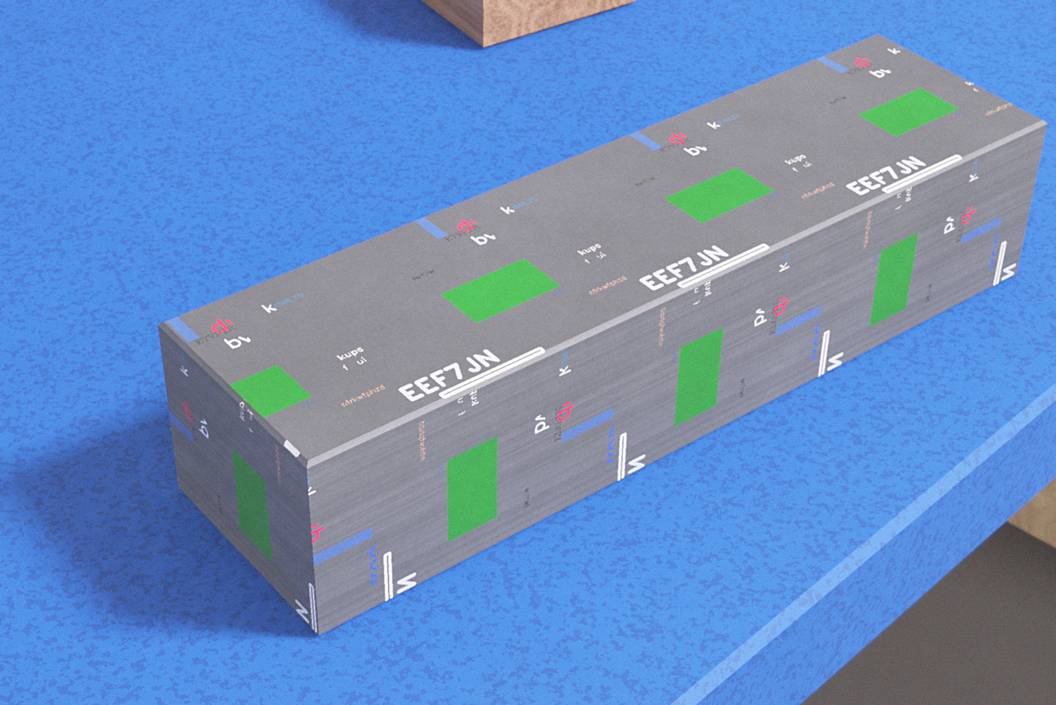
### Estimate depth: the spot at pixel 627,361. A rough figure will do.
14 inches

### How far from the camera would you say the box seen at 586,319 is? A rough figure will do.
13 inches

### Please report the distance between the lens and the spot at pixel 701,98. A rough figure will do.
19 inches

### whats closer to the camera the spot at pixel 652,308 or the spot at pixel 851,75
the spot at pixel 652,308

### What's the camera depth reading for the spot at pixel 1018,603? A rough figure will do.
56 inches

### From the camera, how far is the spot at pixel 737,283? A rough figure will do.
14 inches

